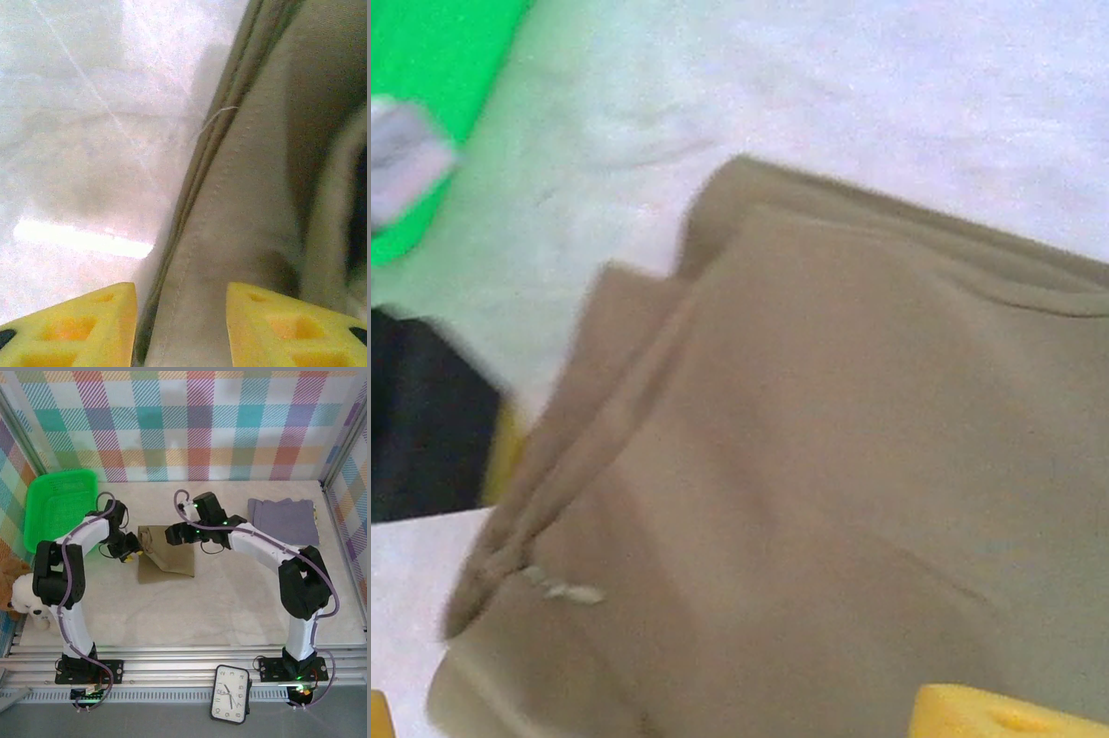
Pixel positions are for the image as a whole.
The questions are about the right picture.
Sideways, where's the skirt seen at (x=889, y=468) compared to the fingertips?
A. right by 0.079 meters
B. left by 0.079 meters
A.
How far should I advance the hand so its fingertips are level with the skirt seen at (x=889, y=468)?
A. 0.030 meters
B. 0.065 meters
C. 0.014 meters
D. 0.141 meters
D.
